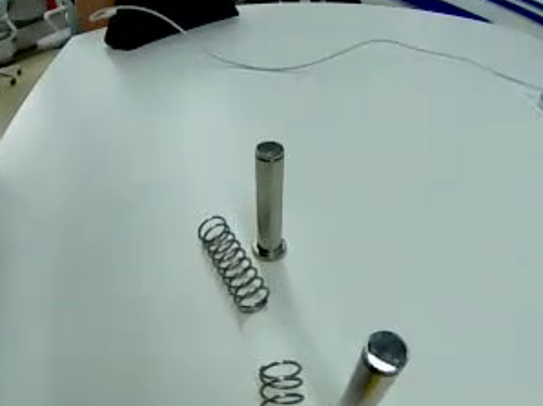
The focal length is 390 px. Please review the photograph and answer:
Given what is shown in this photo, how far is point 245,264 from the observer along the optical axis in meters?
0.18

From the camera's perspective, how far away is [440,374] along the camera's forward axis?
135 millimetres

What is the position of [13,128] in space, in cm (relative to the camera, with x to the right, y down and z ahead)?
(-26.2, -9.0, 32.8)

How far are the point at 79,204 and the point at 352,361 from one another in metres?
0.18

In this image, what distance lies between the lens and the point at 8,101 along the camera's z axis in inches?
101.54

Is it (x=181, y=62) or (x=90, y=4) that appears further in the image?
(x=90, y=4)

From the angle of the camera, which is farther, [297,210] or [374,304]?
[297,210]

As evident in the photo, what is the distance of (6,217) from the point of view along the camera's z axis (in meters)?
0.22

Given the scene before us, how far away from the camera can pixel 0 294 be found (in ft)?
0.55

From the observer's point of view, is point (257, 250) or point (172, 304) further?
point (257, 250)

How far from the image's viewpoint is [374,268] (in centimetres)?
18.0

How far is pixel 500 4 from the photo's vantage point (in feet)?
6.90

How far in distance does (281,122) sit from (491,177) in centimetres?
16.0

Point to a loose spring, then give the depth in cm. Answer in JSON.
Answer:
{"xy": [232, 263], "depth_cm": 17.5}

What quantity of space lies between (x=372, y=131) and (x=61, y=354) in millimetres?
251

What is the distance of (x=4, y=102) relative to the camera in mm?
2561

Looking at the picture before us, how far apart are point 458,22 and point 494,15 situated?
2.09 metres

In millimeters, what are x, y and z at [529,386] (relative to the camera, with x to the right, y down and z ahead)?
(114, 75, 126)
